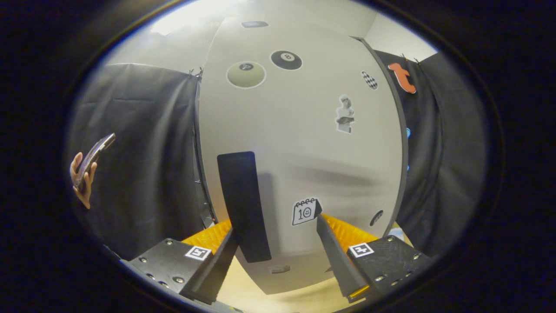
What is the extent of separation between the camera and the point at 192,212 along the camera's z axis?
695 millimetres

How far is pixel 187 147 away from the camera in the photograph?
0.730 metres

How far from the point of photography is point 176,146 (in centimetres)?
65.8

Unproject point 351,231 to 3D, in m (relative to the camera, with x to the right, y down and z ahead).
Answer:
(0.063, 0.071, 0.102)

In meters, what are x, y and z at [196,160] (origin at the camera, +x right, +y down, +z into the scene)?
(-0.563, -0.016, 0.824)

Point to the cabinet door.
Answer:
[304, 143]

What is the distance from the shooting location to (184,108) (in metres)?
0.701

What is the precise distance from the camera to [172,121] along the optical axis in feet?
2.055

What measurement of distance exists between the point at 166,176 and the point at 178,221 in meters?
0.297

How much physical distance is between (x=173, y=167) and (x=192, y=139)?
238mm

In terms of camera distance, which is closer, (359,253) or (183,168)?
(359,253)

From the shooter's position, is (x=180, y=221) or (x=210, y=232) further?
(x=180, y=221)

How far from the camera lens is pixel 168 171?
0.601 meters

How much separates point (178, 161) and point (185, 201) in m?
0.266

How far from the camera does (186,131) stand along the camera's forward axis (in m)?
0.723

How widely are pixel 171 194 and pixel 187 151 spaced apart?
1.022ft

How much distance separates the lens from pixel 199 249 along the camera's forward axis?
6.9cm

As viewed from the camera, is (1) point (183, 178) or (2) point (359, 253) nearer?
(2) point (359, 253)
